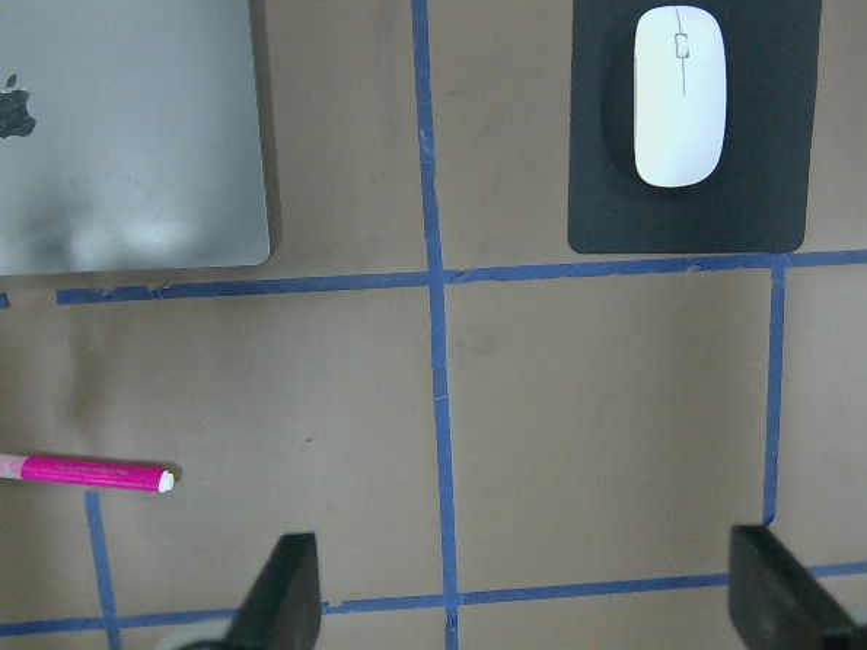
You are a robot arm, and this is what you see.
The mouse lies roughly 34.6 cm from the fingertips.
